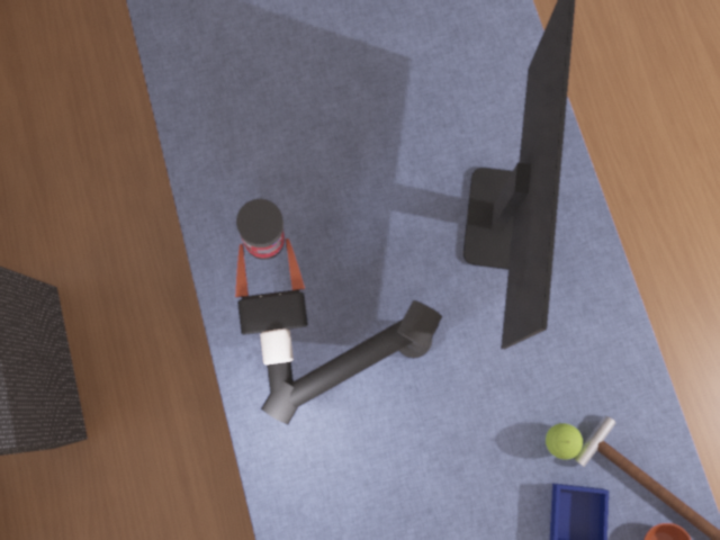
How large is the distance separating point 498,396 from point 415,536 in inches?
12.84

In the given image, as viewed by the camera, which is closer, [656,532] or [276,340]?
[276,340]

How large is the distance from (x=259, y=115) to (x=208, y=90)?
0.434 ft

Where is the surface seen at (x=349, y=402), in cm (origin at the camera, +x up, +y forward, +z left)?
(-27.4, 148.4, 2.2)

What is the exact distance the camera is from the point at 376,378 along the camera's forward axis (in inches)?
58.73

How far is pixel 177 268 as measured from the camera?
2257 millimetres

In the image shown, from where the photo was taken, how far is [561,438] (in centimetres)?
139.6

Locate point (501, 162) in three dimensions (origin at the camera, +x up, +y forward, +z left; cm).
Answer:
(23.6, 157.2, -31.0)

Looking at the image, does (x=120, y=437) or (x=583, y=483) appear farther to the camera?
(x=120, y=437)

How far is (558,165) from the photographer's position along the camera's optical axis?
3.487 feet

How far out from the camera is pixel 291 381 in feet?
4.184

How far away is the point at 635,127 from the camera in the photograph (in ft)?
7.545

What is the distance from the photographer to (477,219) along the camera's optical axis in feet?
5.050

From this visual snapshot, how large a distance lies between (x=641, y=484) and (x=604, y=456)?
0.087 metres

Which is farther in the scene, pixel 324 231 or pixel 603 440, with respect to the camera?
pixel 324 231

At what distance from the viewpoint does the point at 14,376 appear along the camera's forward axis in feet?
5.984

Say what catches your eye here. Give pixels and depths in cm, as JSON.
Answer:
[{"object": "bottle", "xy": [261, 228], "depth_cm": 116.4}, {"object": "hammer", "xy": [640, 476], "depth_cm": 141.5}, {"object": "monitor", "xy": [527, 190], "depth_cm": 126.9}]

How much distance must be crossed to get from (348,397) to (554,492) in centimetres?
45.1
